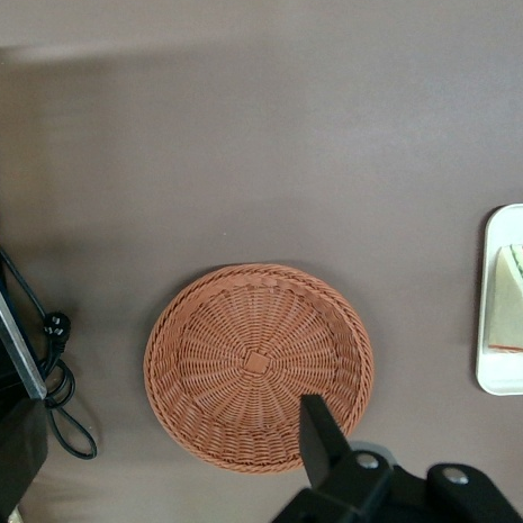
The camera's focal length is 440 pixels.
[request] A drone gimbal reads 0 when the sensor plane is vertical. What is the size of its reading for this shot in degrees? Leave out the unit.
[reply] 77
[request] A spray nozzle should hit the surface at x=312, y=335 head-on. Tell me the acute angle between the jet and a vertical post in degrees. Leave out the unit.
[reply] 1
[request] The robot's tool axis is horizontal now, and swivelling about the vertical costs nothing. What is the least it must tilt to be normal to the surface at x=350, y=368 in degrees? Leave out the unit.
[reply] 32
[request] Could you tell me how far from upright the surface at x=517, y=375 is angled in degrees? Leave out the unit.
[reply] 89
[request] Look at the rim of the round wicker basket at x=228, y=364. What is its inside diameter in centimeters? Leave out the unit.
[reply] 27.3
